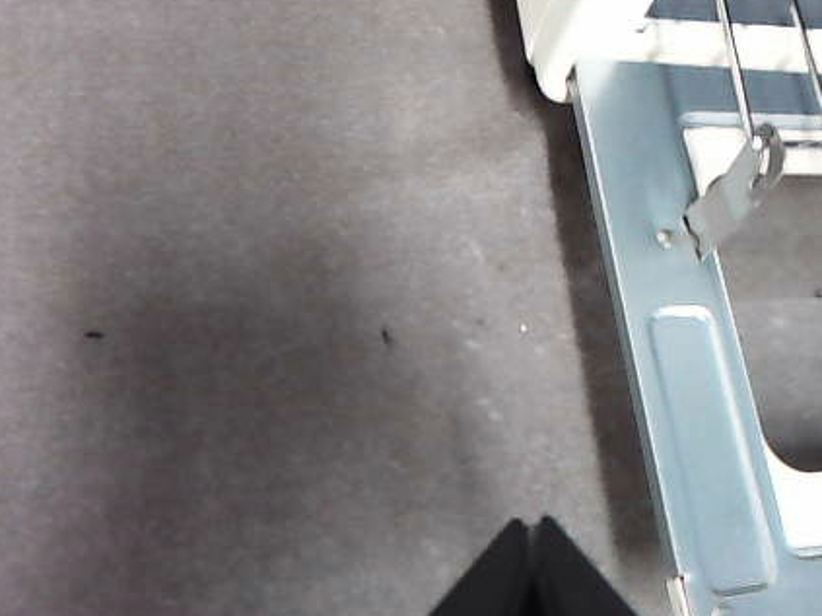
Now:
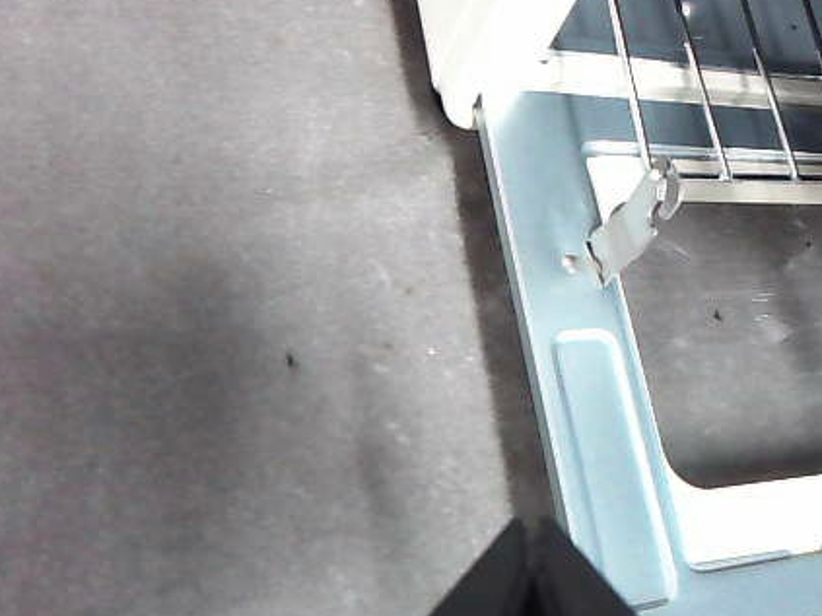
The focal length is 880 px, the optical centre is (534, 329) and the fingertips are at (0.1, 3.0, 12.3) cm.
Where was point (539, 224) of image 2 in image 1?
[633, 197]
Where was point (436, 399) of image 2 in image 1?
[528, 376]
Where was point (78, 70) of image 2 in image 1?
[184, 52]
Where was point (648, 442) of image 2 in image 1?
[746, 423]
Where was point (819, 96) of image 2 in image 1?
out of view
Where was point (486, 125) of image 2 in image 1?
[580, 96]
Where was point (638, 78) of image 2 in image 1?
[740, 47]
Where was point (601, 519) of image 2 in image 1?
[697, 501]
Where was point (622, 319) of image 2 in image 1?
[720, 296]
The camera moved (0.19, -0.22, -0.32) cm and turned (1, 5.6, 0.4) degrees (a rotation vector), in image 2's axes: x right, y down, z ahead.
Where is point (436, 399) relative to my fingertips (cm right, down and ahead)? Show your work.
Match in image 1: (528, 376)
Lens distortion: small
Corrected for the turn = (528, 376) rotated by (-1, -5.6, -0.4) degrees = (442, 392)
Parallax in y = 392 − 399 = -7 px, too small to triangulate
Estimated depth ≈ 25.9 cm
Right of the camera = (x − centre x) × depth ÷ focal length = (436 − 534) × 25.9 ÷ 880 = -2.9 cm
Down from the camera = (y − centre y) × depth ÷ focal length = (399 − 329) × 25.9 ÷ 880 = 2.1 cm
From the fingertips = (right, down, depth) − fingertips = (-2.9, 2.1, 25.9) − (0.1, 3.0, 12.3) = (-3.0, -0.9, 13.6) cm
If I closed now, would that point be between the fingertips? no
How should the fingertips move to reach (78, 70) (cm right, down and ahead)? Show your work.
Match in image 1: (184, 52)
Lens distortion: small
Corrected for the turn = (184, 52) rotated by (-1, -5.6, -0.4) degrees = (80, 59)
Parallax in y = 59 − 70 = -11 px
Pixels from centre = 59 − 329 = -270 px
Depth = (focal length × move down − pixels from centre × move ahead) ÷ parallax = (880 × (-0.22) − (-270) × (-0.32)) ÷ (-11) = (-193.6 − 86.4) ÷ (-11) = -280 ÷ (-11) = 25.5 cm
Right of the camera ≈ -13.1 cm
Down from the camera ≈ -7.4 cm
From the fingertips = (right, down, depth) − fingertips = (-13.1, -7.4, 25.5) − (0.1, 3.0, 12.3) = (-13.2, -10.4, 13.2) cm
If I closed now, would that point be between the fingertips? no
